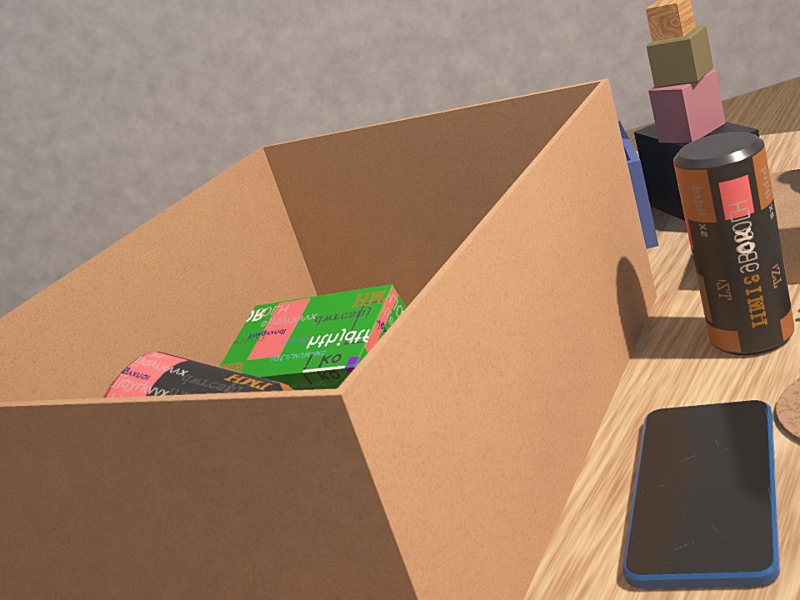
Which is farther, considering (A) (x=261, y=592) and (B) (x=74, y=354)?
(B) (x=74, y=354)

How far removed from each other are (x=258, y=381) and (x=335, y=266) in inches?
13.38

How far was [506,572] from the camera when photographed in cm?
46.5

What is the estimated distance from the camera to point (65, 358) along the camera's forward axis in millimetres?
618

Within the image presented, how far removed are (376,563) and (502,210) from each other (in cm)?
19.4

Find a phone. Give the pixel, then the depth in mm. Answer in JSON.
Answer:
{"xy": [704, 499], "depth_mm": 495}

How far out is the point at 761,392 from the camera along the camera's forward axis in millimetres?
579

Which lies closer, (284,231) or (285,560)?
(285,560)

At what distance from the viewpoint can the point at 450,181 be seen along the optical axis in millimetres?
754

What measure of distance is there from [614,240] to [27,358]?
0.38 metres

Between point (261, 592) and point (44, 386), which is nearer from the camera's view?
point (261, 592)

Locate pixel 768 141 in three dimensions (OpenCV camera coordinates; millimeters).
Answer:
(364, -157, 964)

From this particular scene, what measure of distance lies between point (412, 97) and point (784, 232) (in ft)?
9.30

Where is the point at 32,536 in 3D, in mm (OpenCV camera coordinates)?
(-185, 119, 492)

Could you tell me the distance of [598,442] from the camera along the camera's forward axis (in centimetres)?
58.3

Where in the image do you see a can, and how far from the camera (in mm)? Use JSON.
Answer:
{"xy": [735, 242], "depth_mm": 585}

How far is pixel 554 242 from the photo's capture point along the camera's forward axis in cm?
55.5

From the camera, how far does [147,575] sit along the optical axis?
465 millimetres

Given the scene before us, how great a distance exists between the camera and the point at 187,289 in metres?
0.72
